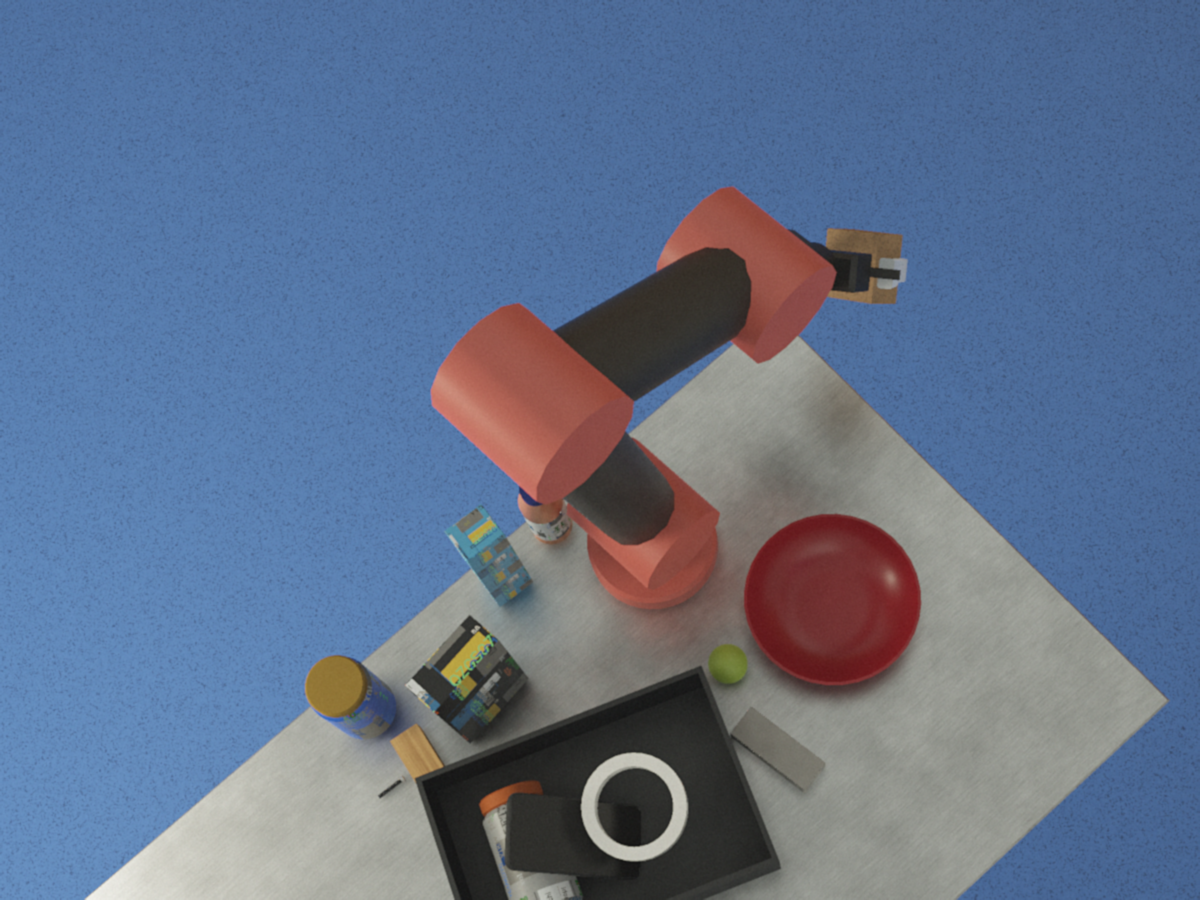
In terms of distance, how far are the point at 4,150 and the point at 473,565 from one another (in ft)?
5.57

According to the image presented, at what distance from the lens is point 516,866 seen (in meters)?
1.63

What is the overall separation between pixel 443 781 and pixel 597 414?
62.5cm

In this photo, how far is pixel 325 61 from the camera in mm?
2949

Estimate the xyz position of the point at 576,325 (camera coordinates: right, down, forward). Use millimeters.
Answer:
(-18, -93, 1305)

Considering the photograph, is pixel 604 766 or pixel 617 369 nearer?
pixel 617 369

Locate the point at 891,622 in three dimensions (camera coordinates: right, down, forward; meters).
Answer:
(0.293, 0.173, 1.749)

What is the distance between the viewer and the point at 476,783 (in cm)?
175.5

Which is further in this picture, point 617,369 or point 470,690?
point 470,690

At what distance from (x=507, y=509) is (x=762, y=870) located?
1094mm

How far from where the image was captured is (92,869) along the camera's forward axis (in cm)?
254.9

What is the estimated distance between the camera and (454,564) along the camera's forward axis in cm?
263.5

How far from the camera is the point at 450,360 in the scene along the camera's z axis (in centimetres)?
125.4

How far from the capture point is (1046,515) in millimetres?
2554

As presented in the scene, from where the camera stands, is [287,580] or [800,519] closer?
[800,519]

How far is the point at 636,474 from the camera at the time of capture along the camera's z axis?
1.48 m

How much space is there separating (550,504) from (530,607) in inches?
5.32
